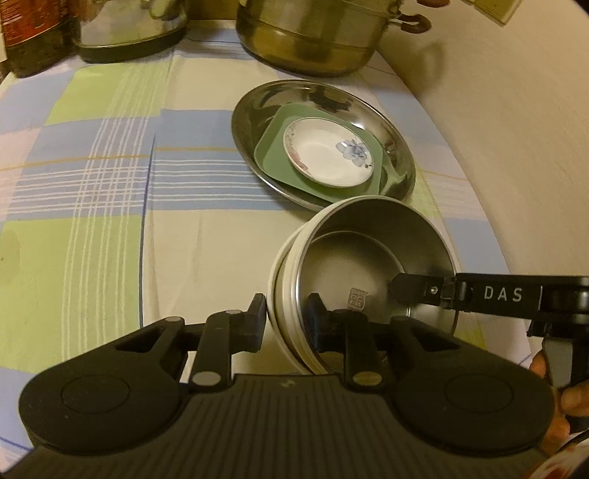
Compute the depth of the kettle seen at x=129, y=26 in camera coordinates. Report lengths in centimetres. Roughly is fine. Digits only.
28
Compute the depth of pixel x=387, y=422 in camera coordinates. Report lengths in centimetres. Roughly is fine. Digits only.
4
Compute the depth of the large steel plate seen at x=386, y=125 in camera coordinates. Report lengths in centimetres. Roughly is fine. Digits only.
32
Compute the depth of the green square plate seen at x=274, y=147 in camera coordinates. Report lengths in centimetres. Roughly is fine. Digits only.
29
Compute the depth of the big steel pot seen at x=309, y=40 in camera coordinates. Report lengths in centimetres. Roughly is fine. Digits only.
33
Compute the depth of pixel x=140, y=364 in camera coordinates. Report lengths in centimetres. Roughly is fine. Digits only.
6
